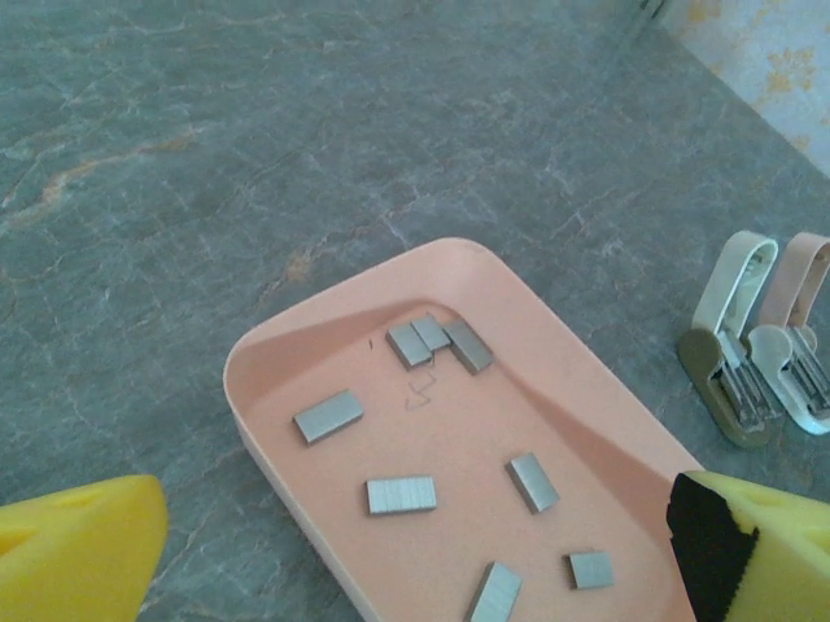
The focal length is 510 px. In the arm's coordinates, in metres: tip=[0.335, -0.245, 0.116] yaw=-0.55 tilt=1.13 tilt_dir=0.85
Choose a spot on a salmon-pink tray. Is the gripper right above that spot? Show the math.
Salmon-pink tray: pixel (279, 357)
Going straight down, the gripper lands at: (316, 589)
Error right in the picture ~ -0.026 m
Error up in the picture ~ 0.073 m
Picture right, in the arm's axes = (cos(yaw), sin(yaw)) = (cos(-0.55), sin(-0.55)) = (0.853, -0.523)
Picture up, in the arm's axes = (-sin(yaw), cos(yaw)) = (0.523, 0.853)
Move = error right * picture right + error up * picture up = -0.026 * (0.853, -0.523) + 0.073 * (0.523, 0.853) = (0.016, 0.076) m
New position = tip + move = (0.335, -0.245) + (0.016, 0.076) = (0.351, -0.169) m
Length of the move = sqrt(0.016**2 + 0.076**2) = 0.078 m
Lined up (within 0.02 m)? 0.078 >= 0.02, so no
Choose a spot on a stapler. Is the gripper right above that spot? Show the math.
Stapler: pixel (759, 350)
Going straight down, the gripper lands at: (316, 589)
Error right in the picture ~ 0.248 m
Error up in the picture ~ 0.137 m
Picture right, in the arm's axes = (cos(yaw), sin(yaw)) = (cos(-0.55), sin(-0.55)) = (0.853, -0.523)
Picture up, in the arm's axes = (-sin(yaw), cos(yaw)) = (0.523, 0.853)
Move = error right * picture right + error up * picture up = 0.248 * (0.853, -0.523) + 0.137 * (0.523, 0.853) = (0.283, -0.013) m
New position = tip + move = (0.335, -0.245) + (0.283, -0.013) = (0.618, -0.258) m
Length of the move = sqrt(0.283**2 + (-0.013)**2) = 0.283 m
Lined up (within 0.02 m)? 0.283 >= 0.02, so no
